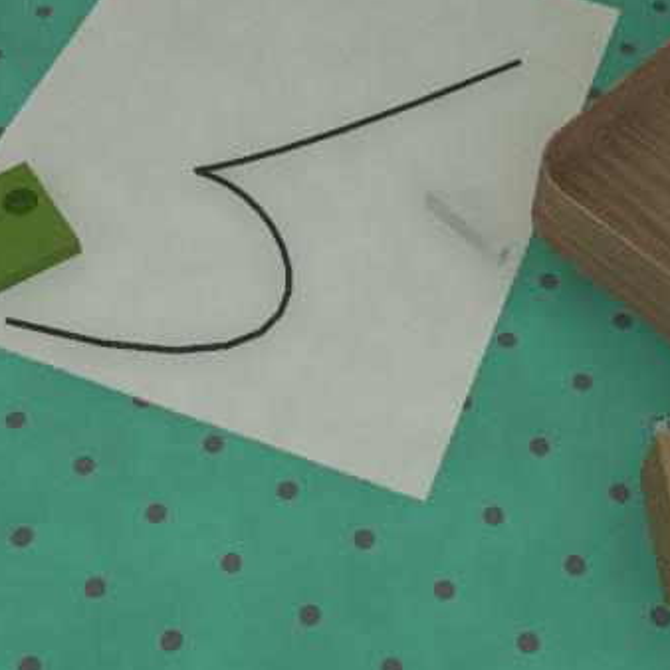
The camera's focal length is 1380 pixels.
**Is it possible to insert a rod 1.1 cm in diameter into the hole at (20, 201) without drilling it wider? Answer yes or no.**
yes

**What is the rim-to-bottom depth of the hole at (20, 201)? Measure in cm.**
1.1

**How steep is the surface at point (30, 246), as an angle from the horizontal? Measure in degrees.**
0

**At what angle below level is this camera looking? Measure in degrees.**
58

